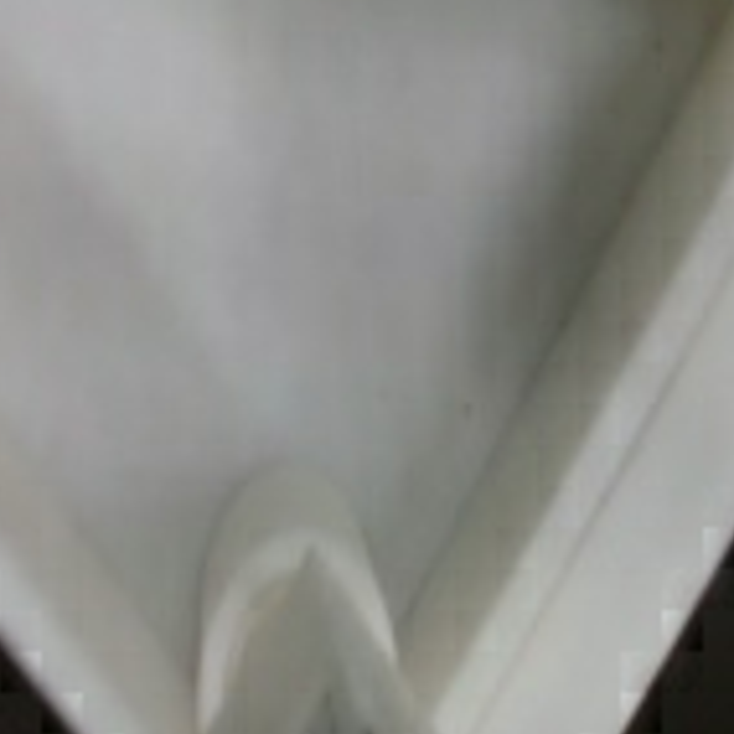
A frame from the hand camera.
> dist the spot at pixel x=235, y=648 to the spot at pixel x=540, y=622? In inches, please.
2.0 in
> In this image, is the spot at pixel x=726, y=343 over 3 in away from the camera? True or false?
True
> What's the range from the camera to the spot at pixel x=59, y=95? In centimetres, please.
14.3 cm
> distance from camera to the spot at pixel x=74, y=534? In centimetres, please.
14.7 cm
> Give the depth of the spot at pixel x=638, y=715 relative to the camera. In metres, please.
0.175 m
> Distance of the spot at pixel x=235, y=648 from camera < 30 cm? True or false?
True
